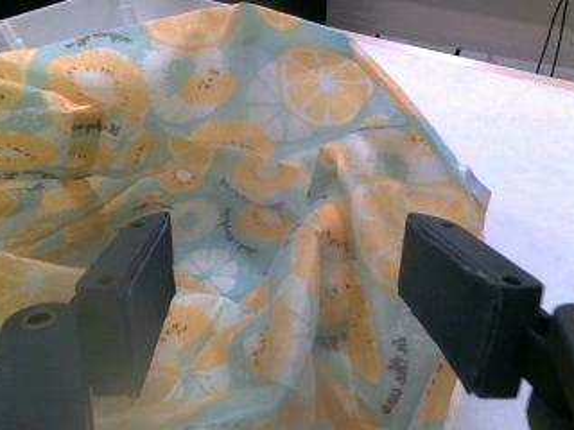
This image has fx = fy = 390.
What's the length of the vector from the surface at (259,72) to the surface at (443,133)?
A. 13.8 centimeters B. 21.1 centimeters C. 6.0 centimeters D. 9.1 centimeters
B
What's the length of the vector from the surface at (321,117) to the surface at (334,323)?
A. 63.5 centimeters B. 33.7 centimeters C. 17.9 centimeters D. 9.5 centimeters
D
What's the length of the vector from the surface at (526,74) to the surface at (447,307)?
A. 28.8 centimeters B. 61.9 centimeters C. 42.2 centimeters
C
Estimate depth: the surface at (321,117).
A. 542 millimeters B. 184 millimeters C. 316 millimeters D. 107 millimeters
B
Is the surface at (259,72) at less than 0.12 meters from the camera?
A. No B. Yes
A
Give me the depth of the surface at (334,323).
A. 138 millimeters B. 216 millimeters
A
